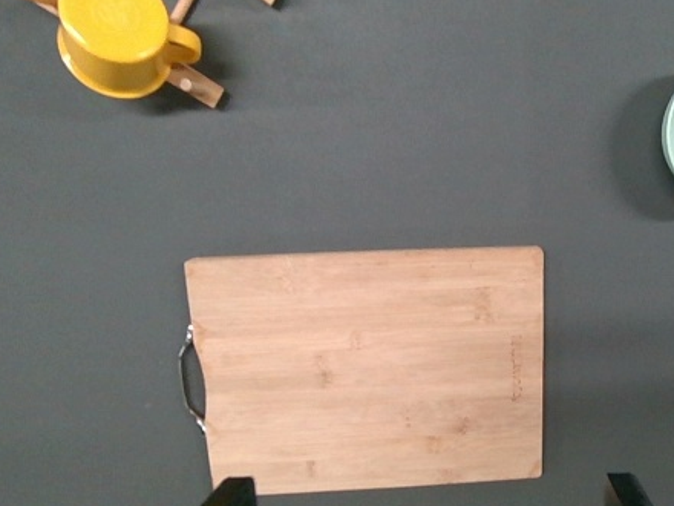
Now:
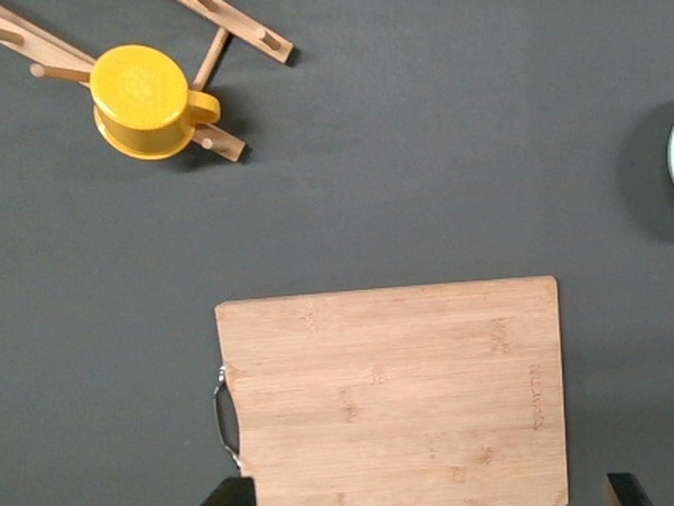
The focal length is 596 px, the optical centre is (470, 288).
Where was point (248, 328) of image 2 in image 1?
[220, 287]
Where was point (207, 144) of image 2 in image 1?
[185, 85]
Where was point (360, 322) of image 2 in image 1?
[340, 285]
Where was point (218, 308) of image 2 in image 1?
[187, 264]
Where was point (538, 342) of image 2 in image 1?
[521, 313]
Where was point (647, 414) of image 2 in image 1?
[623, 389]
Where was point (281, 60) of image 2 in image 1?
[268, 1]
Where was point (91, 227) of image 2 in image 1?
[47, 170]
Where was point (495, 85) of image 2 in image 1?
[492, 46]
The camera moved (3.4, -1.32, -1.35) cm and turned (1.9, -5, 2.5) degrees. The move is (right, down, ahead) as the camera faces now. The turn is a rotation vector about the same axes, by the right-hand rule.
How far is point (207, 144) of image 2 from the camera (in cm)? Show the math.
Match in image 1: (185, 85)
Lens distortion: small
Corrected for the turn = (185, 85) rotated by (-1.9, 5, -2.5) degrees = (241, 125)
Shift in x = 241 - 207 = 34 px
Pixels from centre = 241 - 470 = -229 px
Depth = (focal length * move right - pixels from centre * move ahead) / shift = (596 * 3.4 - (-229) * (-1.35)) / 34 = (2026.4 - 309.15) / 34 = 1717.25 / 34 = 50.5 cm
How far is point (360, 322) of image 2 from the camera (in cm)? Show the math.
Match in image 1: (340, 285)
Lens distortion: small
Corrected for the turn = (340, 285) rotated by (-1.9, 5, -2.5) degrees = (394, 309)
Shift in x = 394 - 360 = 34 px
Pixels from centre = 394 - 470 = -76 px
Depth = (focal length * move right - pixels from centre * move ahead) / shift = (596 * 3.4 - (-76) * (-1.35)) / 34 = (2026.4 - 102.6) / 34 = 1923.8 / 34 = 56.6 cm
